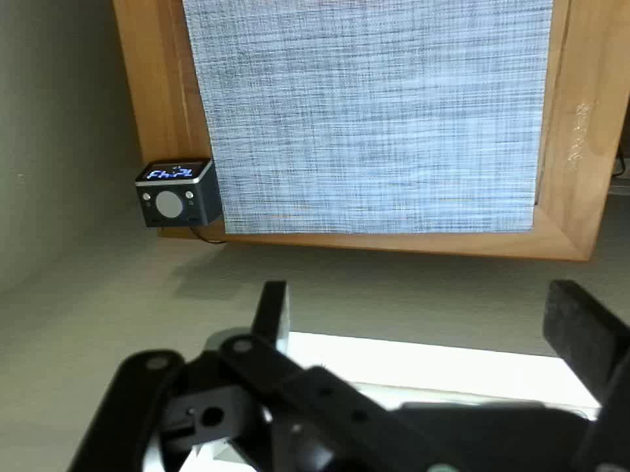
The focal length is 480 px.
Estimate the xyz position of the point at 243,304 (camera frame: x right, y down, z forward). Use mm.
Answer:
(-111, 106, 749)

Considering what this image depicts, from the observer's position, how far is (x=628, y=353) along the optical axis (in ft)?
0.360

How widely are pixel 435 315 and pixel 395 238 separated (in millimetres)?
126

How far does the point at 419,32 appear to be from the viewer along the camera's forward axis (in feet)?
1.910

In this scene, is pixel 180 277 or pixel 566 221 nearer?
pixel 566 221

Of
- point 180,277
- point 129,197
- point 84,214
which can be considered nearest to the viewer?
point 180,277

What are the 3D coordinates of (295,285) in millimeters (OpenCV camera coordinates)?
(-31, 81, 782)

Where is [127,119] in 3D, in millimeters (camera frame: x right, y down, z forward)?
(-396, -247, 1033)

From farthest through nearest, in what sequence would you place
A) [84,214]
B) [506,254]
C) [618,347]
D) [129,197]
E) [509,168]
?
1. [129,197]
2. [84,214]
3. [506,254]
4. [509,168]
5. [618,347]

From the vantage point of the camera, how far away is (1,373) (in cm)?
65.2

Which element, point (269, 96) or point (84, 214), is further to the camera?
point (84, 214)

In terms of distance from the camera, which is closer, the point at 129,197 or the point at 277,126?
the point at 277,126

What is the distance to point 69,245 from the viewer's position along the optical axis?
36.91 inches

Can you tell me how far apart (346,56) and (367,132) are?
0.099m

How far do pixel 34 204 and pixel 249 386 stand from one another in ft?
2.924

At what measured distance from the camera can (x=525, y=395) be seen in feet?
1.862

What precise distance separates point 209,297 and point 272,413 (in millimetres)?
695

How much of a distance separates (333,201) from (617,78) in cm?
38.8

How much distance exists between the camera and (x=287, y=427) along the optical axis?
0.093 m

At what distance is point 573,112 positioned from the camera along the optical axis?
0.599m

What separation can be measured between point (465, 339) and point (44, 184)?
0.753 metres

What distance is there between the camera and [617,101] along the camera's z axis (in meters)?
0.583

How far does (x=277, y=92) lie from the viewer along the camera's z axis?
2.125ft
